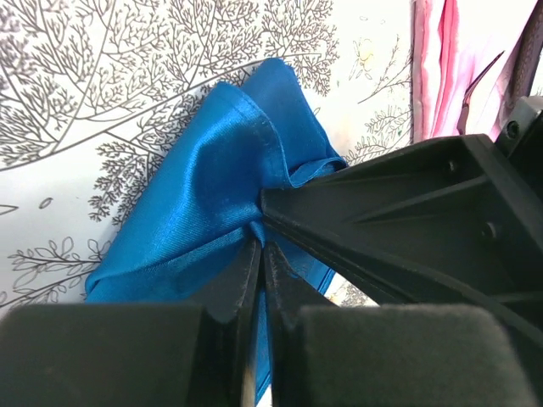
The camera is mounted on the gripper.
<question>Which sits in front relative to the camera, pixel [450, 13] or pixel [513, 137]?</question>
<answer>pixel [513, 137]</answer>
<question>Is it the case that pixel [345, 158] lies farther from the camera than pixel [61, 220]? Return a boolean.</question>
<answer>true</answer>
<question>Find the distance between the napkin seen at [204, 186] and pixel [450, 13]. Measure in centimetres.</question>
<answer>16.5</answer>
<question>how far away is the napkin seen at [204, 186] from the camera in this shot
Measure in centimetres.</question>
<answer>11.5</answer>
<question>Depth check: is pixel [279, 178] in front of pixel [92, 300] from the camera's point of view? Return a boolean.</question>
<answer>false</answer>
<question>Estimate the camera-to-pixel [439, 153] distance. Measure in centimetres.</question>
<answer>12.7</answer>
